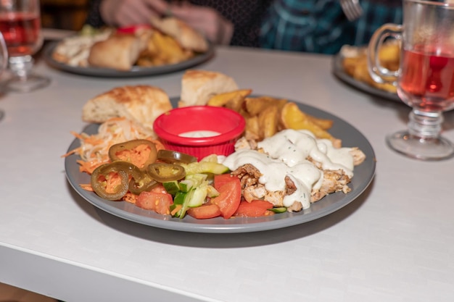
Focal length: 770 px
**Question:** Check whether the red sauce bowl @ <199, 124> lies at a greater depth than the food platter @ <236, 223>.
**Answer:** yes

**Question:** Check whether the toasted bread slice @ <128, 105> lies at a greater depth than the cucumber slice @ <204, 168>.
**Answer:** yes

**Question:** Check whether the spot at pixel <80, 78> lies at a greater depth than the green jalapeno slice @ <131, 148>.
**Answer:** yes

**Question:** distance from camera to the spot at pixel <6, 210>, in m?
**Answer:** 0.631

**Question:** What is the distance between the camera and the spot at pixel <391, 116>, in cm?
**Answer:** 83.3

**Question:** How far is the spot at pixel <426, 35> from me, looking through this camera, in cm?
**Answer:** 71.3

